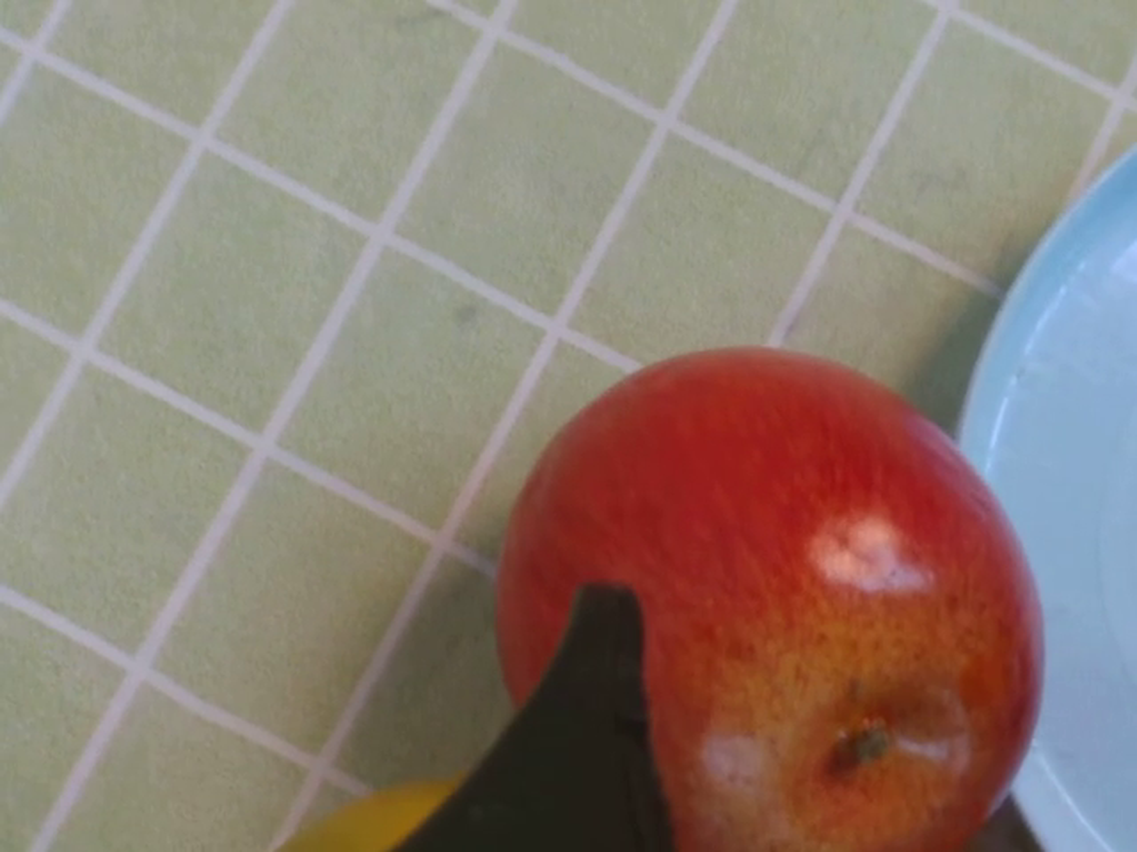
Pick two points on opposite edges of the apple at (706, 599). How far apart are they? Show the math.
True size ≈ 7.6 cm
Endpoints: (498, 599), (1036, 599)
Apparent size = 1036 − 498 = 538 px
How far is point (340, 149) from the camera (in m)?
0.219
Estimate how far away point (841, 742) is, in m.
0.137
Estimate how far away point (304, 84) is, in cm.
22.1
